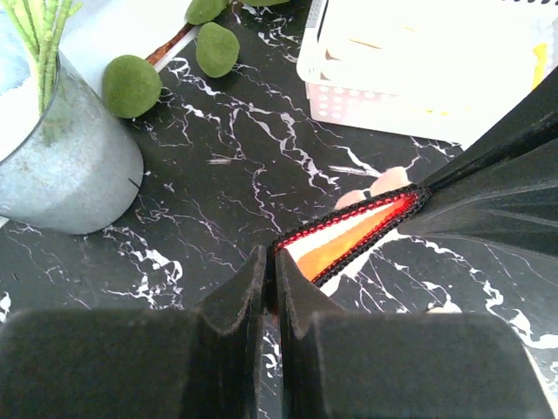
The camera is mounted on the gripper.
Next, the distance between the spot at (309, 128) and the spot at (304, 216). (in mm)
Approx. 108 mm.
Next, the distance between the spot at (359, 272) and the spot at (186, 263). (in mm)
Approx. 183 mm.
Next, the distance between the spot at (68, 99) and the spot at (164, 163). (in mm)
Approx. 138 mm.
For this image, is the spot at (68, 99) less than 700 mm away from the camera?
Yes.
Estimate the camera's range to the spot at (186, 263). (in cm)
Approx. 37.0 cm.
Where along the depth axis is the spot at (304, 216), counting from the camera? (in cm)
Approx. 37.1 cm.
